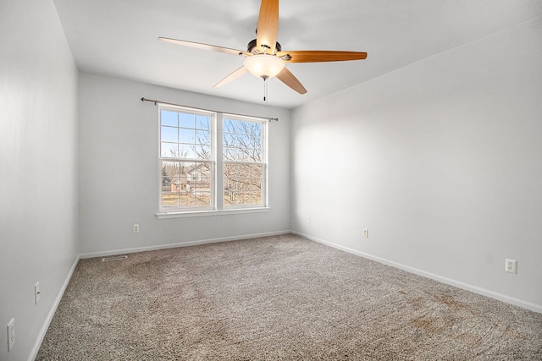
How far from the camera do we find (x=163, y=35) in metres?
2.66

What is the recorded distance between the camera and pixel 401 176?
133 inches

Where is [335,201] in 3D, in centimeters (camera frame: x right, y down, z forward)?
(104, 34, 436)

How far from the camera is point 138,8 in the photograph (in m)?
2.25

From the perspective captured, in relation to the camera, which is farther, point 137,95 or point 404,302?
point 137,95

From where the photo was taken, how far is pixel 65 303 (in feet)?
7.70

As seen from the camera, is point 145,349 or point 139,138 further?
point 139,138

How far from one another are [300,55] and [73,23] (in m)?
2.10

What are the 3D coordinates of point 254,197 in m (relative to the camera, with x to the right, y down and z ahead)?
(-0.32, 0.33, 5.21)

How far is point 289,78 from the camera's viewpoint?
8.76ft

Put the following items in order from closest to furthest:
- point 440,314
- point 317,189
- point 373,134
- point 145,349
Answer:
point 145,349
point 440,314
point 373,134
point 317,189

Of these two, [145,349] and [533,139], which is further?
[533,139]

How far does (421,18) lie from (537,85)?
1133 mm

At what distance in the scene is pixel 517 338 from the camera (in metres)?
1.91

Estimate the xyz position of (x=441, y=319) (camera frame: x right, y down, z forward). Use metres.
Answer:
(1.36, 1.10, 2.15)

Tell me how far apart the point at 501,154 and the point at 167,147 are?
4.21 meters

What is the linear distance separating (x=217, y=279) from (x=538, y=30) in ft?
12.3

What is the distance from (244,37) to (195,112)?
2133mm

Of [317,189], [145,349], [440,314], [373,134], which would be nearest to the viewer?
[145,349]

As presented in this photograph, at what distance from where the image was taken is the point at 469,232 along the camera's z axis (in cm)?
274

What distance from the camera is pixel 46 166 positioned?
2.02 meters

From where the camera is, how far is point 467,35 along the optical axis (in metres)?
2.58

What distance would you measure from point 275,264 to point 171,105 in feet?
9.49
